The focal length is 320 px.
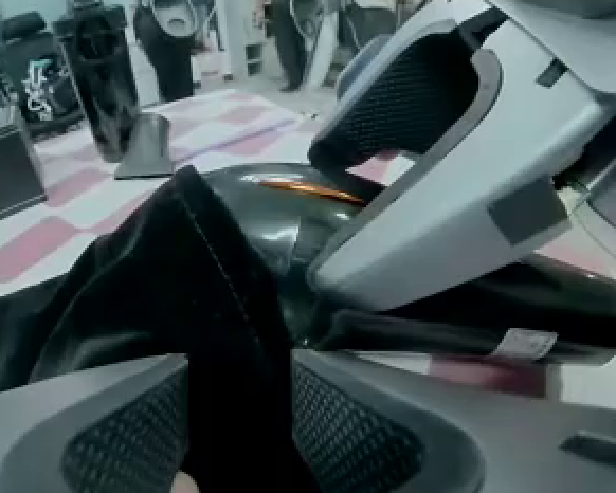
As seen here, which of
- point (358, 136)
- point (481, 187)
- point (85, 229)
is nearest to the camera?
point (481, 187)

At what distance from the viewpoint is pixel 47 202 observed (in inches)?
10.92

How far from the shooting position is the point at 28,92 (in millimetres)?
1434

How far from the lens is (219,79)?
334.2cm

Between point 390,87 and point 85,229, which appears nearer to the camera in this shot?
point 390,87

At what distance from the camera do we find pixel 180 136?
1.314 feet

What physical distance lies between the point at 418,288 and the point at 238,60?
3968 millimetres

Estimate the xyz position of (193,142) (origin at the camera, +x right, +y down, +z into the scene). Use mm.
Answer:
(-147, -134, 383)

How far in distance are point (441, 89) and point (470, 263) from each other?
0.295ft

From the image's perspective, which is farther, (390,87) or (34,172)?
(34,172)

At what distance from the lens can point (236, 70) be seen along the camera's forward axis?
3.38 meters

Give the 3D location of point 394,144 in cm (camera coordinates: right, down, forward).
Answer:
(4.3, -4.7, 14.9)

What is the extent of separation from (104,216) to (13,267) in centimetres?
9.5

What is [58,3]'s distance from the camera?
2.08 metres

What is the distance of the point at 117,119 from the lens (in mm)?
316

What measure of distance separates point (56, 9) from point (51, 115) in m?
1.88

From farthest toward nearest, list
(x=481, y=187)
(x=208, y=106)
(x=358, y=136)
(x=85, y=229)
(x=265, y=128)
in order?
(x=208, y=106) → (x=265, y=128) → (x=85, y=229) → (x=358, y=136) → (x=481, y=187)

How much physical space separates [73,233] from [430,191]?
0.29 m

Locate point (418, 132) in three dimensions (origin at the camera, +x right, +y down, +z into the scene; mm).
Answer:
(53, -51, 143)

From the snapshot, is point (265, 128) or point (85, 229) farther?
point (265, 128)

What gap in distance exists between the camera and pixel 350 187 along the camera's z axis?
13.4 cm

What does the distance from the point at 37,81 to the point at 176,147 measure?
2170mm

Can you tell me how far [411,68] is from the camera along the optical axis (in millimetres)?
124
